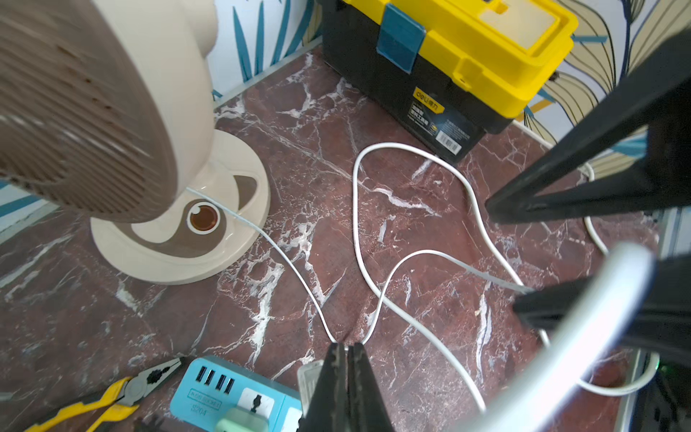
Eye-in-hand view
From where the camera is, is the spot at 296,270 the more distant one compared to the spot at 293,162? No.
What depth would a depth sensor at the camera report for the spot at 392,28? 12.9 inches.
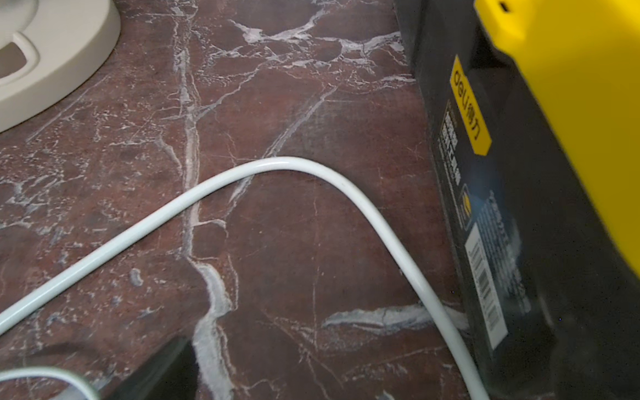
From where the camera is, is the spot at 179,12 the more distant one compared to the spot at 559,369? Yes.
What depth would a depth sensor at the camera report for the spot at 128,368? 7.2 inches.
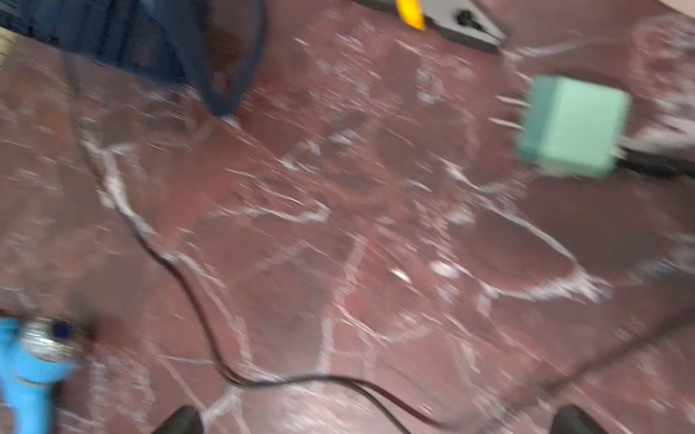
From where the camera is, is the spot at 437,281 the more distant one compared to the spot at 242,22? No.
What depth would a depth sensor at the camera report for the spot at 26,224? 14.7 inches.
